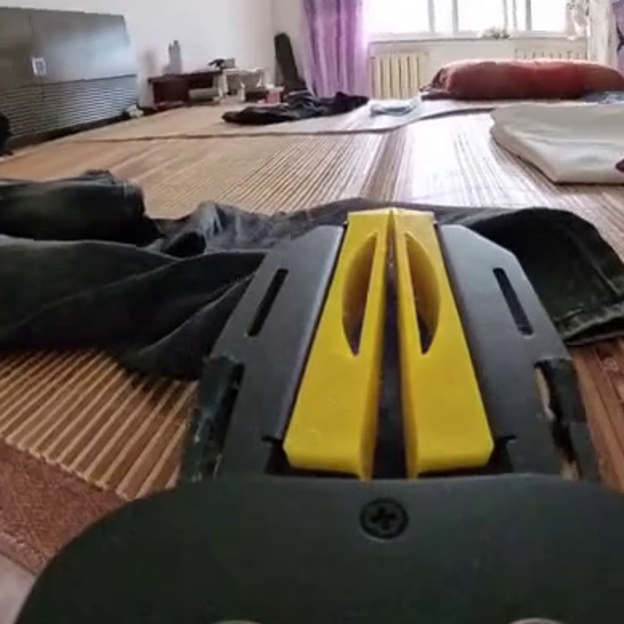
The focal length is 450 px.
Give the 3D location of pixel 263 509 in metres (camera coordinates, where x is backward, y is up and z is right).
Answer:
(-0.058, -0.026, -0.007)

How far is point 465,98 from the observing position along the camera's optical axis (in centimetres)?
136.1

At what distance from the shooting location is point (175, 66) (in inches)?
104.04

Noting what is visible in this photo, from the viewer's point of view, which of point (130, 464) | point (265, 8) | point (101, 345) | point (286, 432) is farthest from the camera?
point (265, 8)

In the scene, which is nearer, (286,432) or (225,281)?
(286,432)

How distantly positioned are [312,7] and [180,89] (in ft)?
7.73

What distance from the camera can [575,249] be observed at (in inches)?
11.86

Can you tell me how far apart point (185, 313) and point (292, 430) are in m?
0.29

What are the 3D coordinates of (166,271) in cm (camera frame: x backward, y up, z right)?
(-36.6, 2.8, -11.9)

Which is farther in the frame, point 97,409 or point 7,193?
point 7,193

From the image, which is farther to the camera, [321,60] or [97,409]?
[321,60]

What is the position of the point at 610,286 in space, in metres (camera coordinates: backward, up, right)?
(-0.264, 0.005, 0.198)

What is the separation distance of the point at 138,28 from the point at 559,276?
290.9cm

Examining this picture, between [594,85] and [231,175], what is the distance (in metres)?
1.35

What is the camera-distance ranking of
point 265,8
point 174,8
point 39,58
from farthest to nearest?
point 265,8 → point 174,8 → point 39,58

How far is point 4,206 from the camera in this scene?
47.7cm

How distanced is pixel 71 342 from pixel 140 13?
2.80m

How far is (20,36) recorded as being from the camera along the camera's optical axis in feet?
5.08

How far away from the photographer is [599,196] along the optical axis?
0.46 m

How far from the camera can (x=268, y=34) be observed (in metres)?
4.06

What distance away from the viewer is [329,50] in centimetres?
405.4

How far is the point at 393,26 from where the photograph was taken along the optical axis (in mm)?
3984

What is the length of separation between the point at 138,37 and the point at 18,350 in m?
2.73
